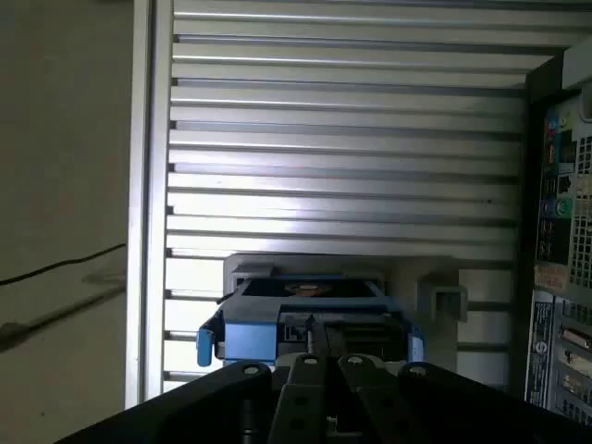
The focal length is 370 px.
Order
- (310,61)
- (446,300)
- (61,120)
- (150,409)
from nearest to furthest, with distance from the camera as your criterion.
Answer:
(150,409) → (446,300) → (310,61) → (61,120)

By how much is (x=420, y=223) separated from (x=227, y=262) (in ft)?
0.588

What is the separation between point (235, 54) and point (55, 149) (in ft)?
3.590

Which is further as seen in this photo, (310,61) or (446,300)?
(310,61)

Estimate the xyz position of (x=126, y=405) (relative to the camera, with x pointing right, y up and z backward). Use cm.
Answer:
(-15.9, -16.8, -34.2)

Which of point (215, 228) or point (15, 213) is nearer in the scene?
point (215, 228)

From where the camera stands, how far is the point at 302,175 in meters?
0.336

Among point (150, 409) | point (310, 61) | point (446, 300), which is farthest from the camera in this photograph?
point (310, 61)

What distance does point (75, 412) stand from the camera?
119.9 centimetres

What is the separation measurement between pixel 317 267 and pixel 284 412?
0.253 meters

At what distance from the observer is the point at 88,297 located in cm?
117.5

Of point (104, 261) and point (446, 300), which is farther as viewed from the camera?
point (104, 261)

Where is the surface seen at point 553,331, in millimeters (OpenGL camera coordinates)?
(208, -84, -292)

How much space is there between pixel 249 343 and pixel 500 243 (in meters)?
0.263

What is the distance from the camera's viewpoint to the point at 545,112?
0.994ft

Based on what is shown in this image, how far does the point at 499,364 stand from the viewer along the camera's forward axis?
0.337 metres

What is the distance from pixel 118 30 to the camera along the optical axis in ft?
3.744

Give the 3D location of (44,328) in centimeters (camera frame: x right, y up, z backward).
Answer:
(-81.9, -33.2, -118.4)

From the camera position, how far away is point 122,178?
1157mm

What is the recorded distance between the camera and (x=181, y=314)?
342 millimetres

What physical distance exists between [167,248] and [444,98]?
0.289 m

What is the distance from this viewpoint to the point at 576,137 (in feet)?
0.871

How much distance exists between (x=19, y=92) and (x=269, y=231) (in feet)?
4.165
